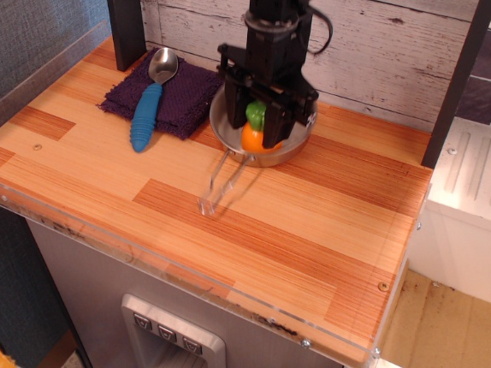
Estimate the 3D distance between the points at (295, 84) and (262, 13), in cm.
6.1
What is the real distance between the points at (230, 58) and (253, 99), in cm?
4.9
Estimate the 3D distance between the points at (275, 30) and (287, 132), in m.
0.103
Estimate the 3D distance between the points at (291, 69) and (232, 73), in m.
0.051
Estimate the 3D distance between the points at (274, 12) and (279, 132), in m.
0.098
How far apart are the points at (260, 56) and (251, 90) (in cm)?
4.2
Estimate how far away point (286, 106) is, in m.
0.408
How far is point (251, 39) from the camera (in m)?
0.397
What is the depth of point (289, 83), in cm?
40.4
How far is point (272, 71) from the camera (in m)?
0.400
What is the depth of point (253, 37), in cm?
39.4
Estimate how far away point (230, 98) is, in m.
0.444
